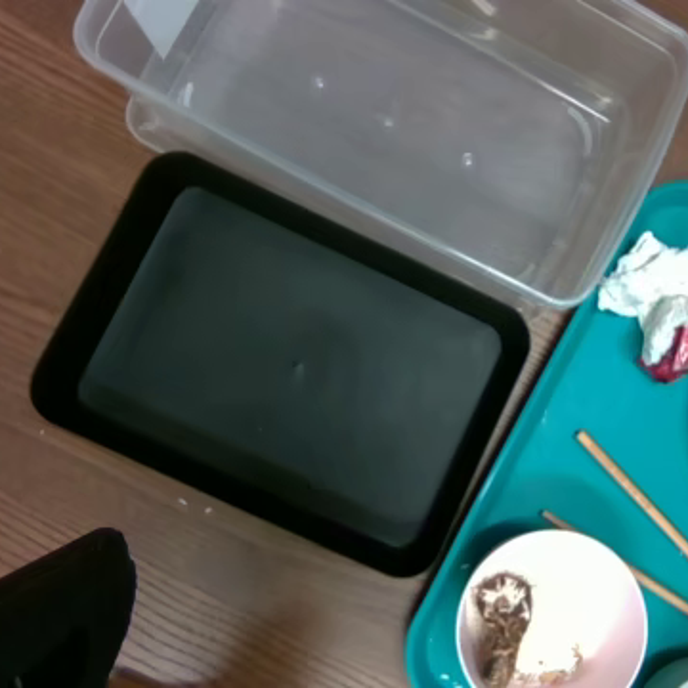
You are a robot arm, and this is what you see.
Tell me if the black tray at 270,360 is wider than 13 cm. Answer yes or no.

yes

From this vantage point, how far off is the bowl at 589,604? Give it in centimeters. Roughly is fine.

Approximately 41 cm.

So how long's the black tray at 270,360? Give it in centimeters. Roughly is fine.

About 28 cm.

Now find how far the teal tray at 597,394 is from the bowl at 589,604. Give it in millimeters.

It comes to 141 mm.

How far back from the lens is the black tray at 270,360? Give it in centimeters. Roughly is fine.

About 42 cm.

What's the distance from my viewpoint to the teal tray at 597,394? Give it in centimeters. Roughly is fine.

That's 44 cm.

